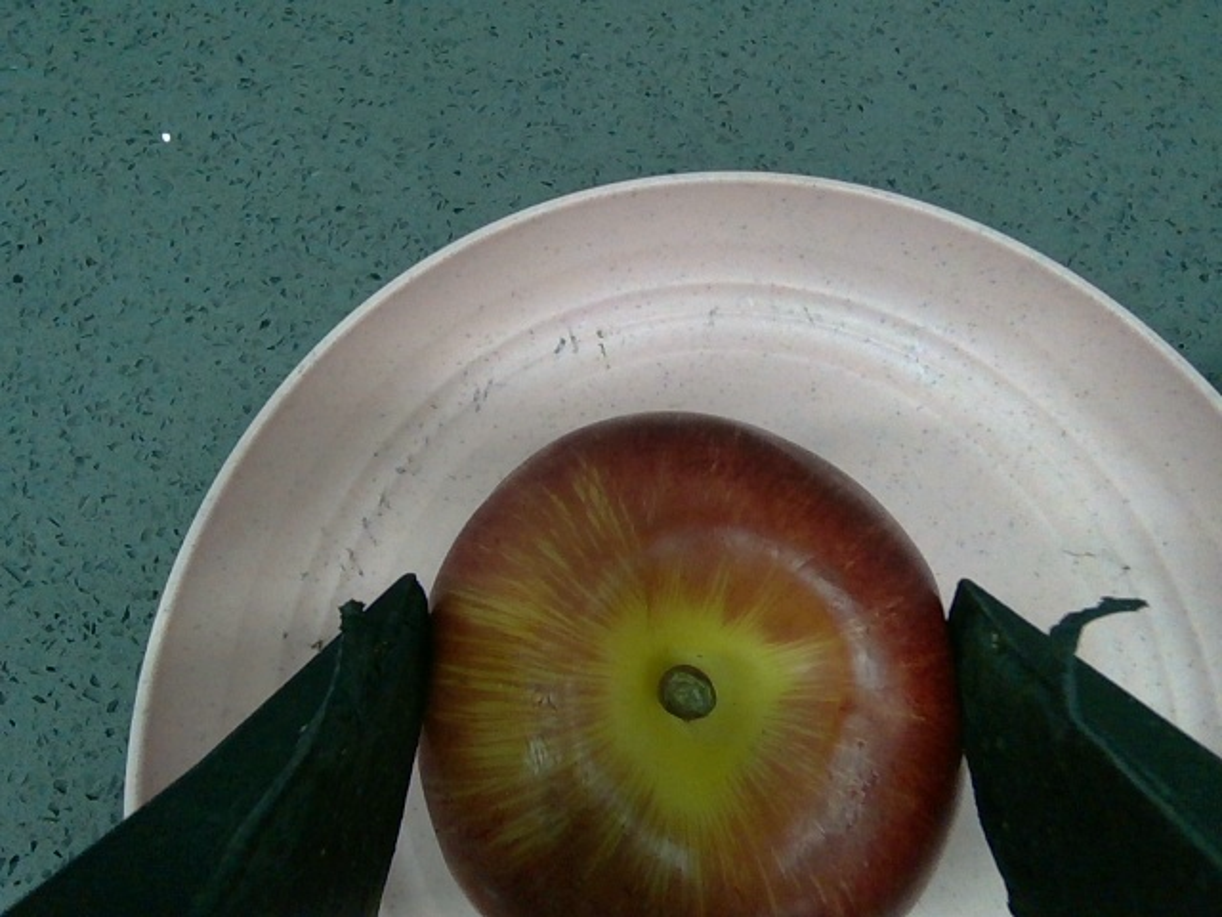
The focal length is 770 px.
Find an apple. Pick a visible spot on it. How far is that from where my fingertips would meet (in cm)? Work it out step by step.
Where the fingertips would meet: at (687, 608), depth ≈ 10.2 cm
Apple: at (694, 715), depth ≈ 8.6 cm
Forward = object depth - fingertip depth = 8.6 - 10.2 = -1.6 cm
Right of the fingertips ≈ -0.1 cm
Down from the fingertips ≈ 0.9 cm
Straight-line distance = √(forward² + right² + down²) = √((-1.6)² + (-0.1)² + 0.9²) = 1.8 cm
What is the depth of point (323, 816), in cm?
7.0
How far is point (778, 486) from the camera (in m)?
0.095
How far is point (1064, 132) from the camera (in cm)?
21.3
